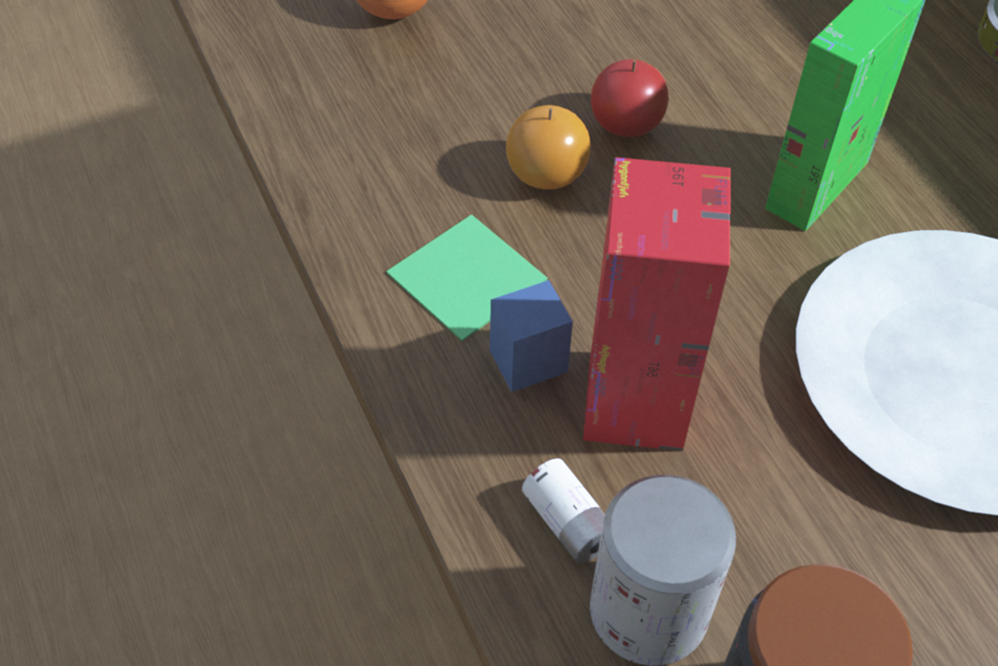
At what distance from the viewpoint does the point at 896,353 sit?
904mm

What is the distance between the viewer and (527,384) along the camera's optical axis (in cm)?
88.6

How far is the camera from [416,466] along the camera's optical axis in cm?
84.7

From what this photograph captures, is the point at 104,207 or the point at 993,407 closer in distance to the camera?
the point at 993,407

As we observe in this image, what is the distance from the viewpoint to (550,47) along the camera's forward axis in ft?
3.620

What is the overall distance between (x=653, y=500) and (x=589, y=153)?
1.197 ft

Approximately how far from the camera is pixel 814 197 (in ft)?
3.110

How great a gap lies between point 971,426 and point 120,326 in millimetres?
1149

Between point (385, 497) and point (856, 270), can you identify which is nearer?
point (856, 270)

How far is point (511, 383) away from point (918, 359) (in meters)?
0.293

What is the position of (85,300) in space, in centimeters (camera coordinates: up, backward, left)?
(4.3, -168.7, 55.6)

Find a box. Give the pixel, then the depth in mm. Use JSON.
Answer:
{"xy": [840, 105], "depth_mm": 874}

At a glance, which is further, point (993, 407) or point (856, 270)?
point (856, 270)

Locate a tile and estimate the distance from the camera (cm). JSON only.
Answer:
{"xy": [464, 275], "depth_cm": 94.4}

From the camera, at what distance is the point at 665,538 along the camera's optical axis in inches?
27.36

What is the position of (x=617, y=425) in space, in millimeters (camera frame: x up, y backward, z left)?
(-62, -841, -79)

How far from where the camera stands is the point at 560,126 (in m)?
0.959

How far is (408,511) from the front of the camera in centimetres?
150.3

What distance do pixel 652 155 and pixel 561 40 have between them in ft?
0.517
